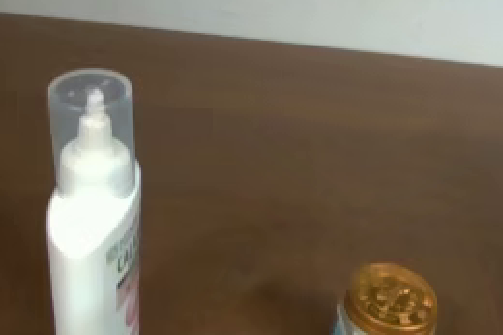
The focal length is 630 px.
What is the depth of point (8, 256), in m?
0.340
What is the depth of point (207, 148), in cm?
45.1
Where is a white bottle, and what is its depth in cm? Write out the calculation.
Pixel: (95, 200)
Opposite edges: (49, 233), (138, 234)
Size in pixels = √((138 − 49)² + (234 − 233)²) = 89 px
Actual size ≈ 3.4 cm
Depth = focal length × actual size / size in pixels = 630 × 3.4 / 89 = 24.1 cm
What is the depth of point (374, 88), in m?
0.562
